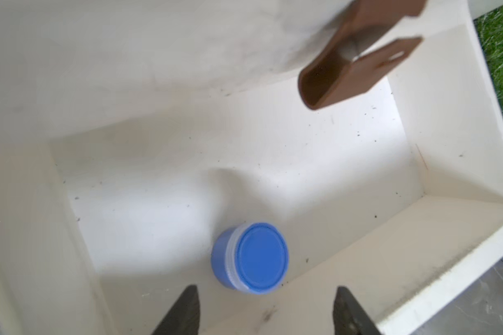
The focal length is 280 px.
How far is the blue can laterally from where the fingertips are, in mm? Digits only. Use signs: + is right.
-6
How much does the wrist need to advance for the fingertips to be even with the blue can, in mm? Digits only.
43
